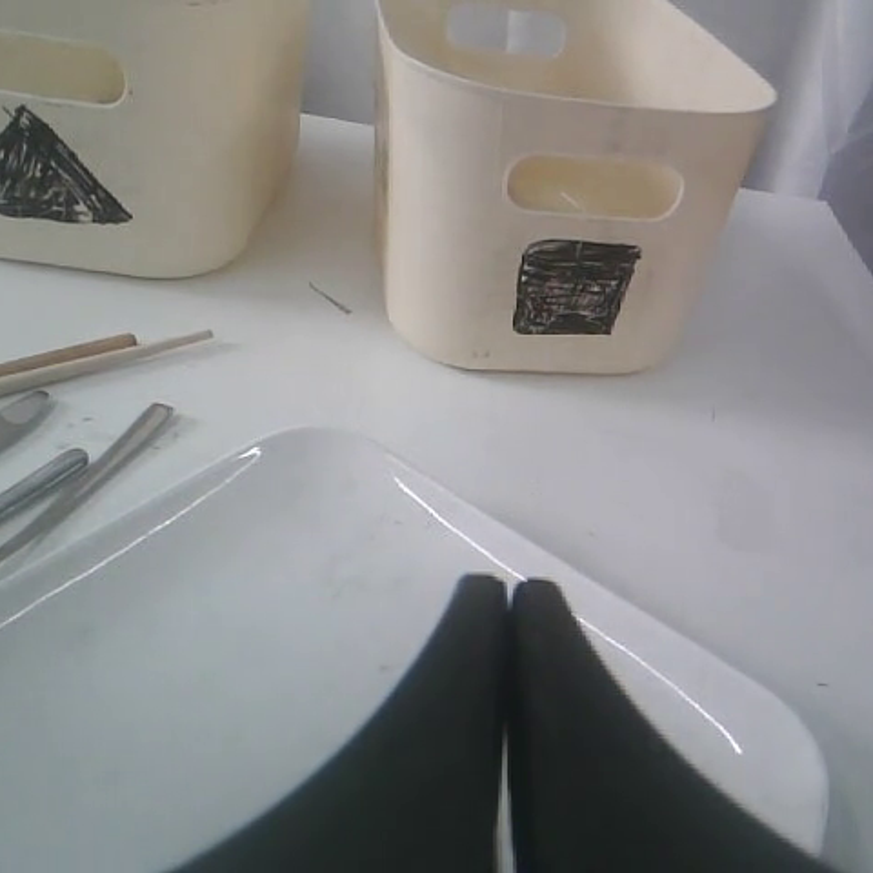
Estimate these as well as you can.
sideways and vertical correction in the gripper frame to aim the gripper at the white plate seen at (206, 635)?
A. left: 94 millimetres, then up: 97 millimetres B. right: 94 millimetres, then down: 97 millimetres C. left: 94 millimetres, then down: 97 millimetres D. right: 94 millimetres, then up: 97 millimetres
C

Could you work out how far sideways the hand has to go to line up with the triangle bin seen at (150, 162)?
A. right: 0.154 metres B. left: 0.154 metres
B

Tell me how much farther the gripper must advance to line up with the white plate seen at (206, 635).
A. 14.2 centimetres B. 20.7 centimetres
A

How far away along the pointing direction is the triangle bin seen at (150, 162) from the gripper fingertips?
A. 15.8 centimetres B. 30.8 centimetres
B

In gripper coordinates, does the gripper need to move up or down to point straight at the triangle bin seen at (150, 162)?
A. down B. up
B

